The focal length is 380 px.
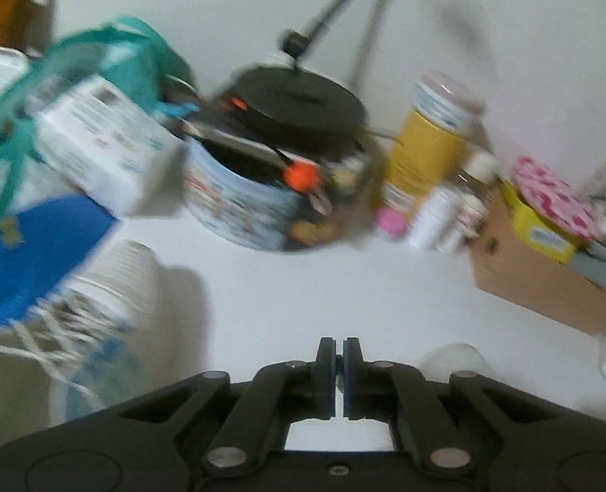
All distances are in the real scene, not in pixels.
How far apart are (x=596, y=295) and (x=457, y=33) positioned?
17.56 inches

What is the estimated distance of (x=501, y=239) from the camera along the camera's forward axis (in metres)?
0.465

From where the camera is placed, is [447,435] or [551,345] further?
[551,345]

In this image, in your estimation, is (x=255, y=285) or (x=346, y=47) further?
(x=346, y=47)

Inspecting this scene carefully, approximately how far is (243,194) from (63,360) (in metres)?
0.245

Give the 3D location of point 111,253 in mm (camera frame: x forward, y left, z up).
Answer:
(289, 162, -5)

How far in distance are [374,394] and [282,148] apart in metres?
0.312

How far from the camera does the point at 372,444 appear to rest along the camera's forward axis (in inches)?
11.49

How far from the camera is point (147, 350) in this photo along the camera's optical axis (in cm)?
24.9

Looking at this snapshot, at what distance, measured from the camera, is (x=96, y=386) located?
18.5cm

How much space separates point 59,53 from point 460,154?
23.31 inches

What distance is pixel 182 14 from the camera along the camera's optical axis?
0.492 m

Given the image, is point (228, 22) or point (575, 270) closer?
point (575, 270)

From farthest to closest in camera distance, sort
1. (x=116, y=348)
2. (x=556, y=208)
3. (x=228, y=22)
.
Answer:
(x=228, y=22) > (x=556, y=208) > (x=116, y=348)

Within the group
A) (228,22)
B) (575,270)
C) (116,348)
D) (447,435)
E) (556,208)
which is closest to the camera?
(447,435)

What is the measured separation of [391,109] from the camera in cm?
54.1

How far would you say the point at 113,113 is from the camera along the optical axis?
36.4 cm

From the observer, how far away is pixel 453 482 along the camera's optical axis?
0.164ft

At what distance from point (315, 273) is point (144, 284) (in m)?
0.200

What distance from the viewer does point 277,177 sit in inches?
14.45

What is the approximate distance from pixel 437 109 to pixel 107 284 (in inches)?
15.73

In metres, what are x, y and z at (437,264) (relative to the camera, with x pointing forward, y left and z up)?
(0.503, -0.187, -0.025)

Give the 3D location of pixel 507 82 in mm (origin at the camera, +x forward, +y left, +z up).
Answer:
(465, -299, 251)
